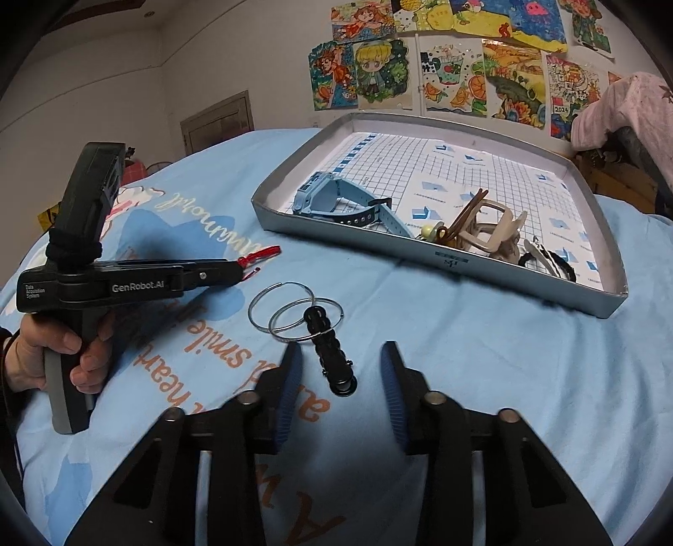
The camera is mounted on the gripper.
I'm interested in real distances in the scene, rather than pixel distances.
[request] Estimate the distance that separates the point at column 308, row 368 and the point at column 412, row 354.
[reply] Approximately 0.054 metres
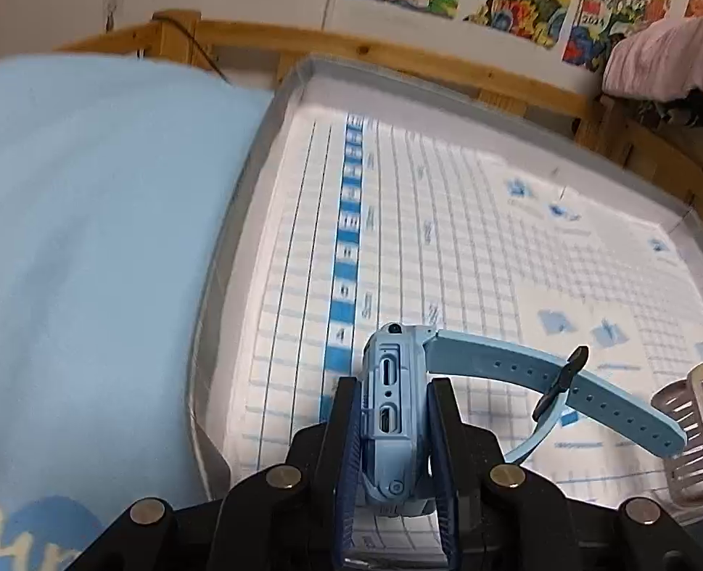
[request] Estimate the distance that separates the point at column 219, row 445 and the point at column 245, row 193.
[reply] Approximately 0.100 metres
